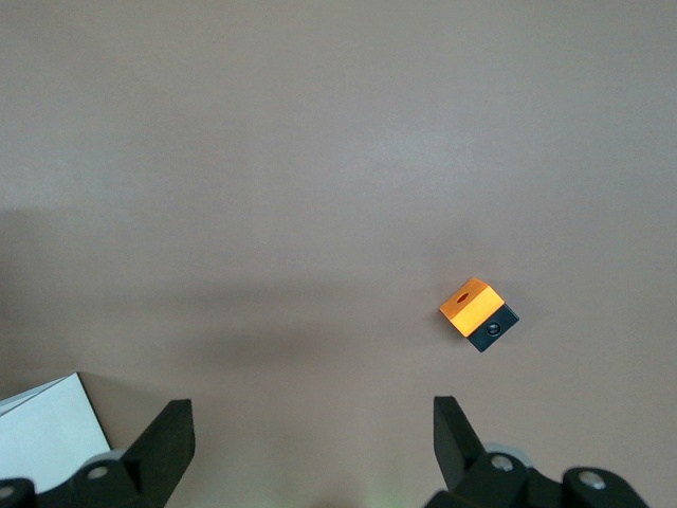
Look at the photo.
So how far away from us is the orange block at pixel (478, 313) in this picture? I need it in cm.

55.3 cm.

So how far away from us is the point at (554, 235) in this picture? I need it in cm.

61.1 cm.

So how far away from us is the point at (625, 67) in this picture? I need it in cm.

57.9 cm.

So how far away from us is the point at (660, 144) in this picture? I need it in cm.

59.1 cm.

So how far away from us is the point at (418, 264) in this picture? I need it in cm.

62.1 cm.

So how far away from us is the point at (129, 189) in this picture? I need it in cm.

61.8 cm.

